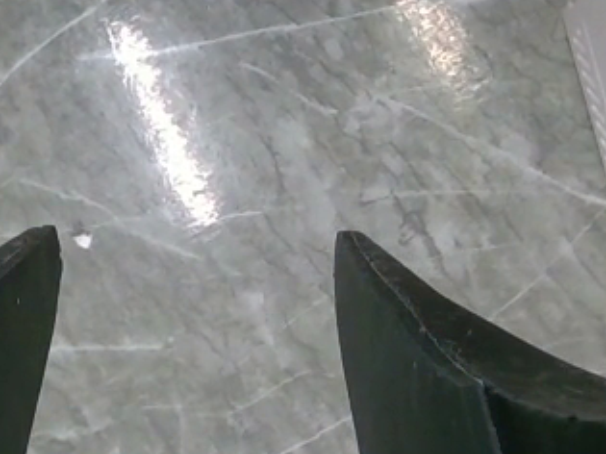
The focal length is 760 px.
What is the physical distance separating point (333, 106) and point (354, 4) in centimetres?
4.3

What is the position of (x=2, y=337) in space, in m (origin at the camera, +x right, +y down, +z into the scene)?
(-0.045, 0.017, 0.110)

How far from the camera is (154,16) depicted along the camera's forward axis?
0.322 m

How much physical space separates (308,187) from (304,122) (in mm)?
27

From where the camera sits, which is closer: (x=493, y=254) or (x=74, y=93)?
(x=493, y=254)

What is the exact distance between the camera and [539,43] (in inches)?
11.44

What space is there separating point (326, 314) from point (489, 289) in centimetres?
6.1

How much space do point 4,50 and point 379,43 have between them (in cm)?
17.4

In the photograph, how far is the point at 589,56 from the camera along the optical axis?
0.886ft

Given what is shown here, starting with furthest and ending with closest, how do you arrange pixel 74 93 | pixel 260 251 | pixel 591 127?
pixel 74 93, pixel 260 251, pixel 591 127

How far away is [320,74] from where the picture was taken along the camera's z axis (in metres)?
0.306

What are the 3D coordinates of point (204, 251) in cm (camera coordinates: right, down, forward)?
(-4.1, 1.0, 31.2)

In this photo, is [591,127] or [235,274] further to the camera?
[235,274]

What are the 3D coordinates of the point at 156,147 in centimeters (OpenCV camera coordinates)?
(-6.3, -3.4, 31.8)

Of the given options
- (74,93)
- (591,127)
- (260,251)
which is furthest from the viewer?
(74,93)

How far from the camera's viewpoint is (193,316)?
311mm

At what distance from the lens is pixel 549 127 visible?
28.9 cm

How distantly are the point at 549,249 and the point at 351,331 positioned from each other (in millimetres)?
177

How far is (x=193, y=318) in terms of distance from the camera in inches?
12.25

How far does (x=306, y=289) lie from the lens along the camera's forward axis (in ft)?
0.994

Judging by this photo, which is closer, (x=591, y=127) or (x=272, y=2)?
(x=591, y=127)

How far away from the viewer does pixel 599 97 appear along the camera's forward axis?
0.268m

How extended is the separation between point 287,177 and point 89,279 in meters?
0.097
